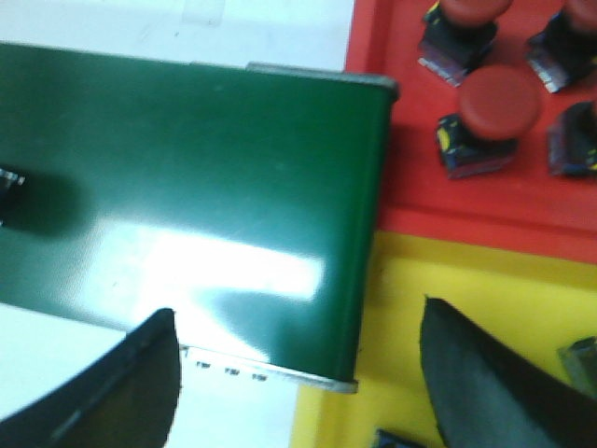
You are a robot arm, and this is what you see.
Operator: need to line up on the red button located at (498, 100), how much each way
A) right by 4 inches, then down by 2 inches B) left by 4 inches, then up by 2 inches C) left by 4 inches, then down by 2 inches D) right by 4 inches, then up by 2 inches
Robot: D)
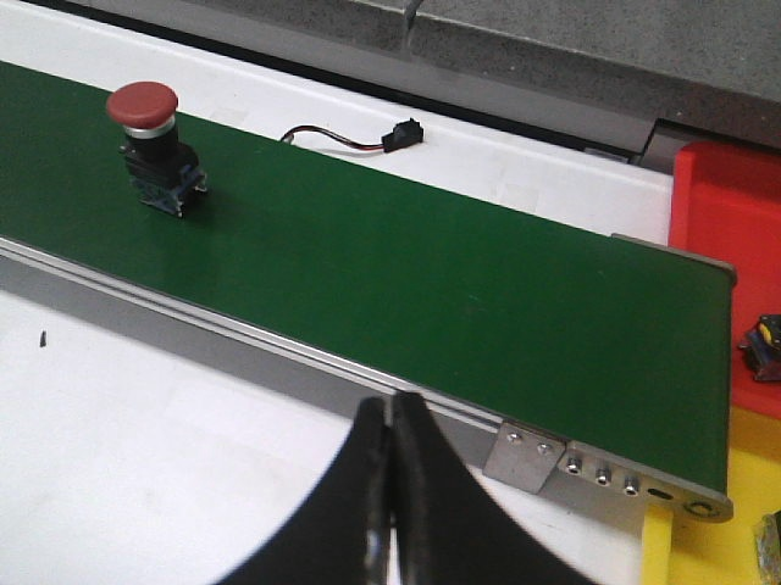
Operator: need to line up on the red button, how much each way
A) left by 5 inches, then down by 2 inches B) left by 5 inches, then up by 2 inches C) right by 5 inches, then down by 2 inches D) right by 5 inches, then up by 2 inches
Robot: B)
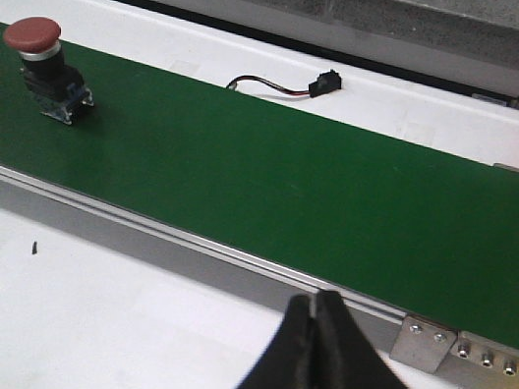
Operator: need to line up on the red button, how much each way
A) right by 8 inches, then up by 2 inches B) right by 8 inches, then down by 2 inches C) left by 8 inches, then up by 2 inches D) left by 8 inches, then down by 2 inches
Robot: C)
